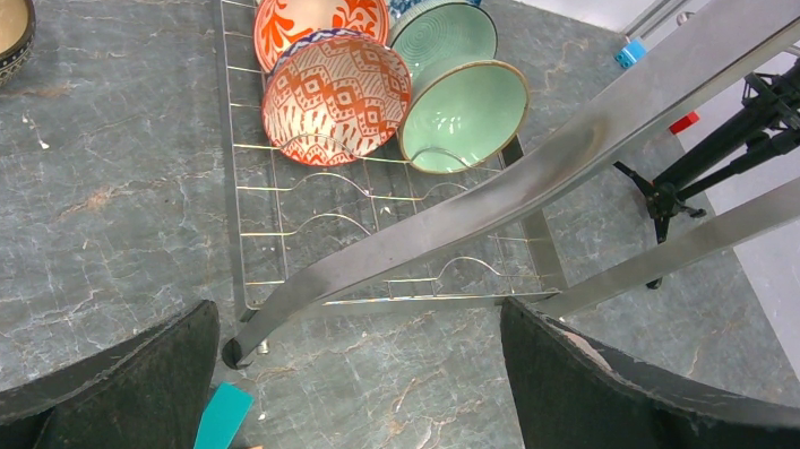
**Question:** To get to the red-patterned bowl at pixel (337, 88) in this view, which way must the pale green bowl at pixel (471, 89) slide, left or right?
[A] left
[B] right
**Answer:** A

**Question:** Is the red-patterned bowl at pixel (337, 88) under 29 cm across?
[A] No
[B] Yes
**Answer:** B

